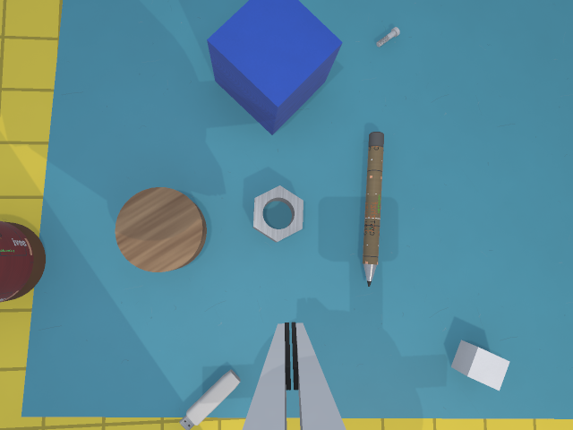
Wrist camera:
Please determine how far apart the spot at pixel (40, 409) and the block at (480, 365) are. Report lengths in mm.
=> 282mm
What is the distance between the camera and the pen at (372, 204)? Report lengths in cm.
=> 27.1cm
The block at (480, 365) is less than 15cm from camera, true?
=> No
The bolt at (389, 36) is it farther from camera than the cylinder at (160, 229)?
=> Yes
